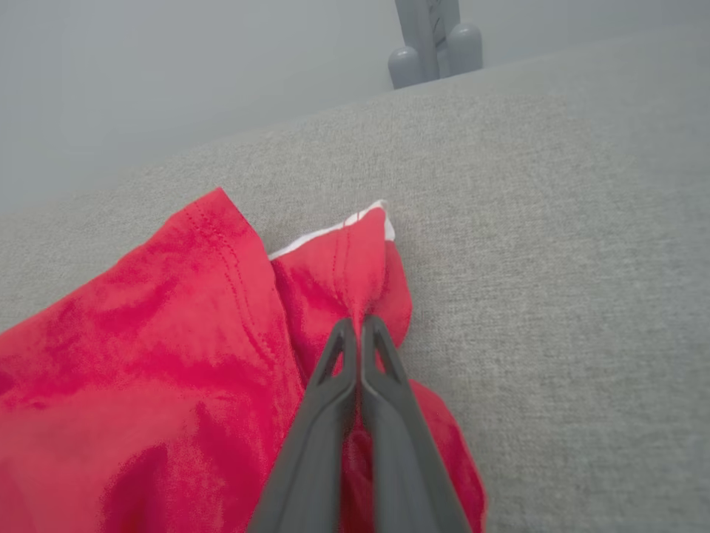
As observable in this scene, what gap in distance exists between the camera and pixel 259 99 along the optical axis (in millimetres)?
502

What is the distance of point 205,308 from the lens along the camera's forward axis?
5.31 inches

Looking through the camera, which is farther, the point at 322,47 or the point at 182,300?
the point at 322,47

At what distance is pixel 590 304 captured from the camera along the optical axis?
11.4 centimetres

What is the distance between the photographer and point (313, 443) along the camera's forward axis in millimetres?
63

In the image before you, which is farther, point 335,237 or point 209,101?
point 209,101

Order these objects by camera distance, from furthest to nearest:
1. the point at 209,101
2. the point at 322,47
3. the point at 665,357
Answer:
the point at 209,101, the point at 322,47, the point at 665,357

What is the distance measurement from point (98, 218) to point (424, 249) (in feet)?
0.760

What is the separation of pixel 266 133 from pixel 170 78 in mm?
329

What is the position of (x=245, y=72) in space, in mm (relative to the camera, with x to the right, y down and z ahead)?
(-137, -243, 472)

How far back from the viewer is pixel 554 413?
0.329ft

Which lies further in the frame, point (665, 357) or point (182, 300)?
point (182, 300)

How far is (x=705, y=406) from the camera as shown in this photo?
0.090 metres

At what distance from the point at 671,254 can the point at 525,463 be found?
0.269 feet

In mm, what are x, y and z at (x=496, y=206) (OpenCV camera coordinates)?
(56, -24, 146)

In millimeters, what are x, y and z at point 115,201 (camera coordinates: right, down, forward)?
(-169, -46, 258)

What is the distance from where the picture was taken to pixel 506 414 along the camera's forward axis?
4.09 inches

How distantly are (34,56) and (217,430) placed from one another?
1.977ft

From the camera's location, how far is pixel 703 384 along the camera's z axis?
93mm

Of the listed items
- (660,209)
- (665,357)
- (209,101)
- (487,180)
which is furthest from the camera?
(209,101)

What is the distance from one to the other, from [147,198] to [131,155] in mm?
435

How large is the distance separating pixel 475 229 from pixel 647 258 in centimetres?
5.6

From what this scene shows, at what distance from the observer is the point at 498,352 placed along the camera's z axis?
0.114 metres
